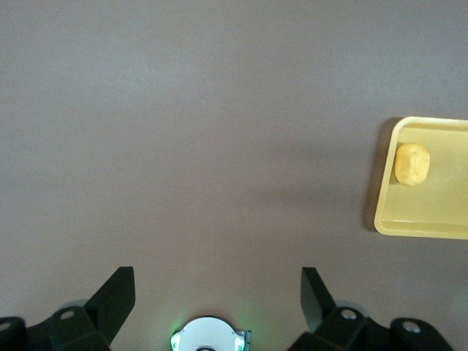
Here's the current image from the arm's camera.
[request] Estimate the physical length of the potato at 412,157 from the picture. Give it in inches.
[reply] ~3.5 inches
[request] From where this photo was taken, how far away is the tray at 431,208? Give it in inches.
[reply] ~25.1 inches
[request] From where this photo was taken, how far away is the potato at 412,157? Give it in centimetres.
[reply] ~57.1 centimetres
